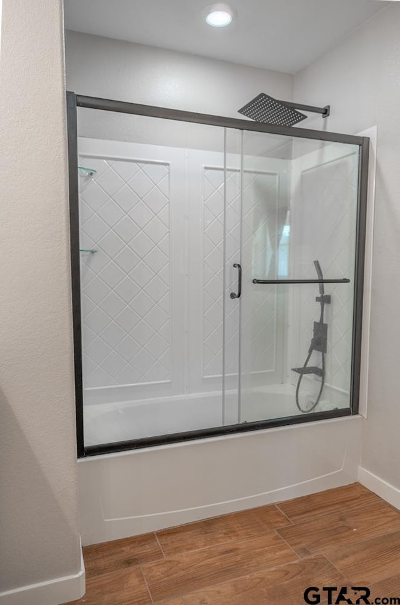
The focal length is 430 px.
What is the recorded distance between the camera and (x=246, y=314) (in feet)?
7.04

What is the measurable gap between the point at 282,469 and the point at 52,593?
115cm

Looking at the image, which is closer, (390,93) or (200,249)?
(390,93)

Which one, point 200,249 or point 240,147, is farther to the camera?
point 200,249

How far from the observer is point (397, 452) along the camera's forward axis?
2.11 meters

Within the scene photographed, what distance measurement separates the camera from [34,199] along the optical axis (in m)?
1.37

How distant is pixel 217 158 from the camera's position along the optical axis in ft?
8.89

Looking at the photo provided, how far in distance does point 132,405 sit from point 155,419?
170mm

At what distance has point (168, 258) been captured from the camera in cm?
268

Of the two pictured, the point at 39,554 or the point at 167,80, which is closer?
the point at 39,554

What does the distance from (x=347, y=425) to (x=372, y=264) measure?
872mm

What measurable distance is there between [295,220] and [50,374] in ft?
4.76

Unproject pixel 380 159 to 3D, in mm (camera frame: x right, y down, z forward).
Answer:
(916, -726, 2162)

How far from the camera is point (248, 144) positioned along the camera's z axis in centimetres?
204

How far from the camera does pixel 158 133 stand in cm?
257

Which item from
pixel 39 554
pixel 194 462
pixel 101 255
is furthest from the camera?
pixel 101 255

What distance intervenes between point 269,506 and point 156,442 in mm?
704

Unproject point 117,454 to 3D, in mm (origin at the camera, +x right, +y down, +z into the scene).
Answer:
(-351, 645, 1804)

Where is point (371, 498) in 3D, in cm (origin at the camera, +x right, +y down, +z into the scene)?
(88, 101, 219)

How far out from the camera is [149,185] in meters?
2.60

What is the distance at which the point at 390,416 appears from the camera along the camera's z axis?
2.14 m

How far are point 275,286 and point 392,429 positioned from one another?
92cm

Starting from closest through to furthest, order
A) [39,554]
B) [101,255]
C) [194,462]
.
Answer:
[39,554] < [194,462] < [101,255]
